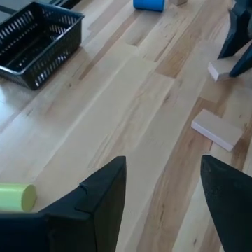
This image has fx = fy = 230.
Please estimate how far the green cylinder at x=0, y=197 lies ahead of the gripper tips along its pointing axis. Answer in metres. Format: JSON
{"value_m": 0.103}
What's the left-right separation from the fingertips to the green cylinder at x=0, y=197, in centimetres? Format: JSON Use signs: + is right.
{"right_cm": -16.5}
